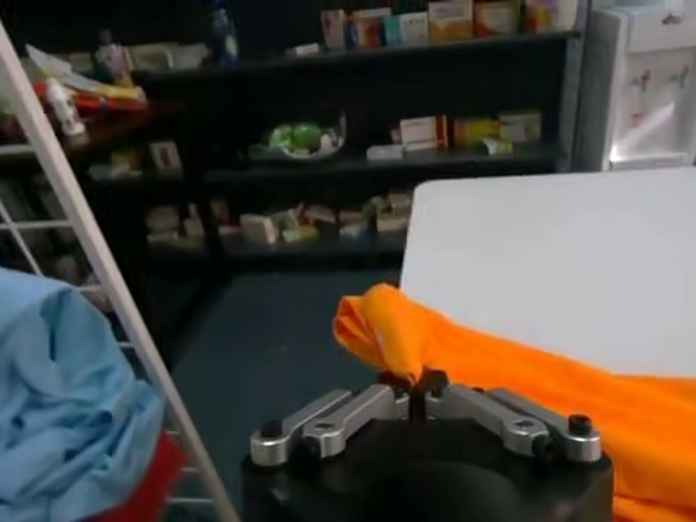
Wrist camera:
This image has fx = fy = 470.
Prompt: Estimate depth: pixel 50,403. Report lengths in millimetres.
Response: That's 358 millimetres.

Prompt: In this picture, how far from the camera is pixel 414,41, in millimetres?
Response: Somewhere near 1591 millimetres.

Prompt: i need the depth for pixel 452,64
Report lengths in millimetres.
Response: 1686 millimetres from the camera.

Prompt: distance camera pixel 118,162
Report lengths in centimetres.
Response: The camera is 207.8 centimetres from pixel 118,162.

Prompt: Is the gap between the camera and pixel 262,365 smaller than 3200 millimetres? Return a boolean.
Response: true

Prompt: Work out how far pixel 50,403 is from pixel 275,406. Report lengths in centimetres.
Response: My estimate is 110.8 centimetres.

